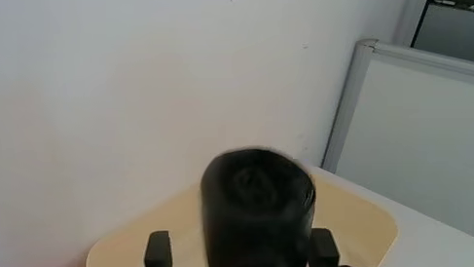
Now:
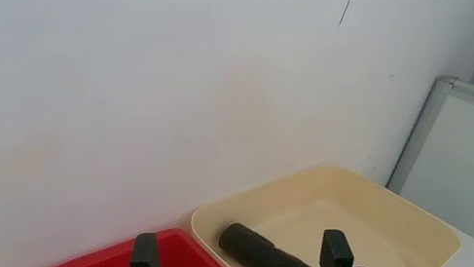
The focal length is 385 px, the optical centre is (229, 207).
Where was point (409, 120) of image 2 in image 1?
[334, 91]
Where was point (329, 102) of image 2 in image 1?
[238, 89]
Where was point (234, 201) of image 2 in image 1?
[143, 222]
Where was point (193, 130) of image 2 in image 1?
[59, 156]
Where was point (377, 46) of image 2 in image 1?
[283, 17]
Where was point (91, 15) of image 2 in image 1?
out of view
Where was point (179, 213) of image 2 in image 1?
[72, 254]
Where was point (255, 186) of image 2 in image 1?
[167, 199]
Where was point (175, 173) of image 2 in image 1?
[50, 212]
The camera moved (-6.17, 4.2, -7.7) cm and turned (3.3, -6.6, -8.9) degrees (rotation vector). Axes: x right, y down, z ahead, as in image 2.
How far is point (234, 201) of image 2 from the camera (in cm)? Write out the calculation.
Match in image 1: (143, 222)
Lens distortion: small
Corrected for the turn = (143, 222) rotated by (-3.3, 6.6, 8.9) degrees = (185, 234)
Disparity in x = 185 - 234 = -49 px
Pixels from centre = 185 - 229 = -44 px
Depth = (focal length · move right - pixels from centre · move ahead) / disparity = (385 · (-6.17) - (-44) · (-7.7)) / (-49) = (-2375.45 - 338.8) / (-49) = -2714.25 / (-49) = 55.4 cm
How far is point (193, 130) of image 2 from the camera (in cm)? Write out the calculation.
Match in image 1: (59, 156)
Lens distortion: small
Corrected for the turn = (59, 156) rotated by (-3.3, 6.6, 8.9) degrees = (118, 159)
Disparity in x = 118 - 193 = -75 px
Pixels from centre = 118 - 229 = -111 px
Depth = (focal length · move right - pixels from centre · move ahead) / disparity = (385 · (-6.17) - (-111) · (-7.7)) / (-75) = (-2375.45 - 854.7) / (-75) = -3230.15 / (-75) = 43.1 cm
